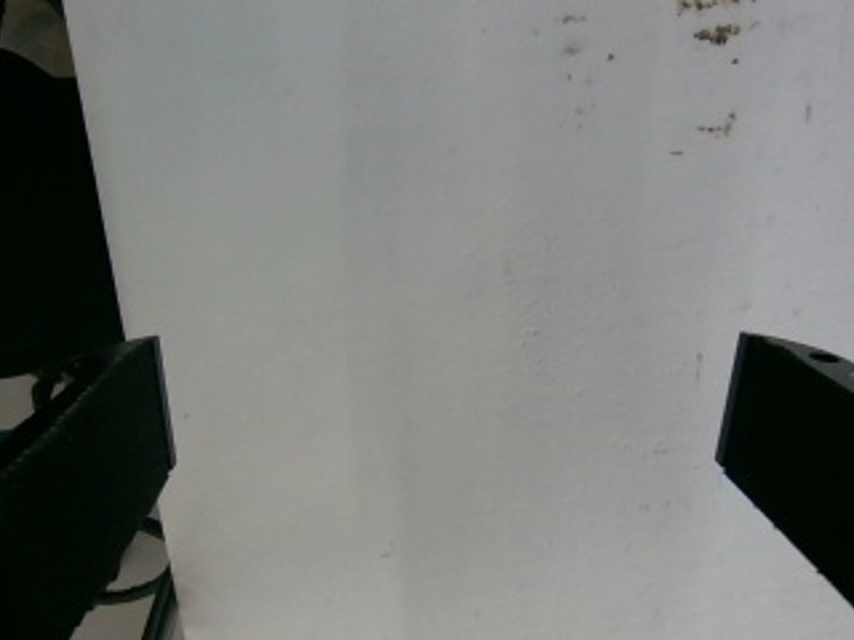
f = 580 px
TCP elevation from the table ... 124 mm
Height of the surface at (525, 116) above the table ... 0 mm
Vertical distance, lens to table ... 231 mm
